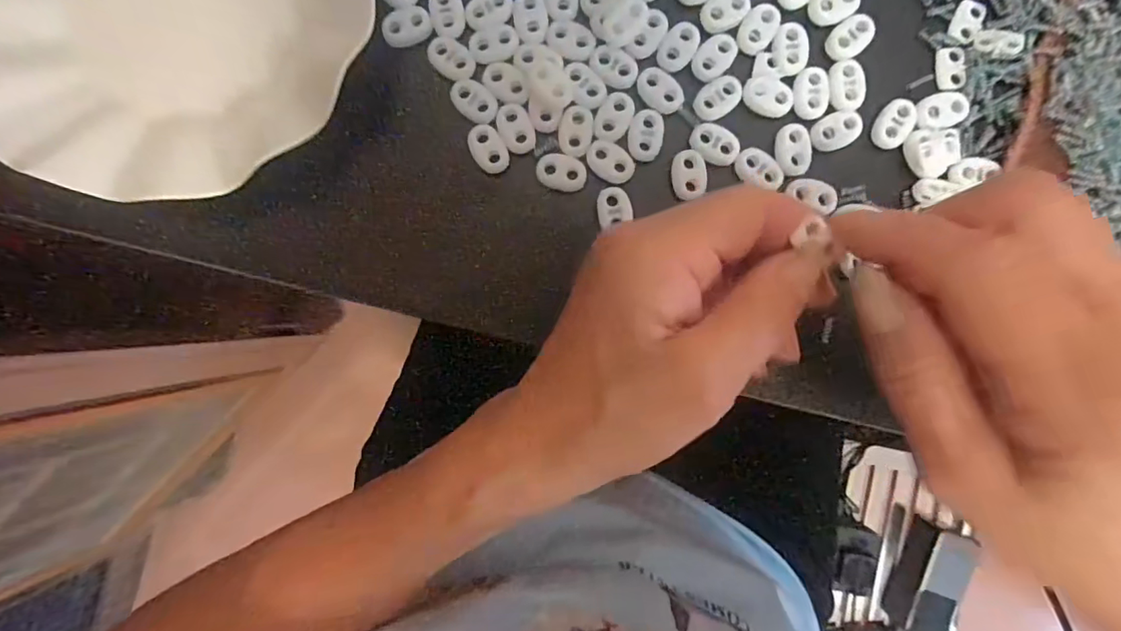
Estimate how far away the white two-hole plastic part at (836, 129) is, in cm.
23.3
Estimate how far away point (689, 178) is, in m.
0.233
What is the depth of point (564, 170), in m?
0.234
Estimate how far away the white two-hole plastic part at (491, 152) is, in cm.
23.4
